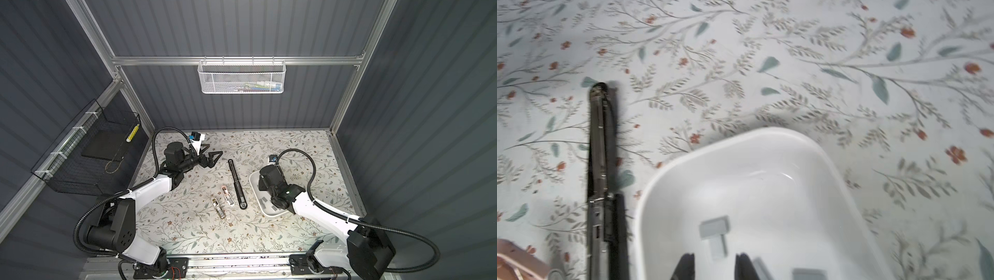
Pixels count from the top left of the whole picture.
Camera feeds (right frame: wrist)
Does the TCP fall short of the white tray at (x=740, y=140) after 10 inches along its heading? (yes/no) No.
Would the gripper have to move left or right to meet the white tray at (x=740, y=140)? Right.
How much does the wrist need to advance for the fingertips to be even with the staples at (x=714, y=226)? 4.2 inches.
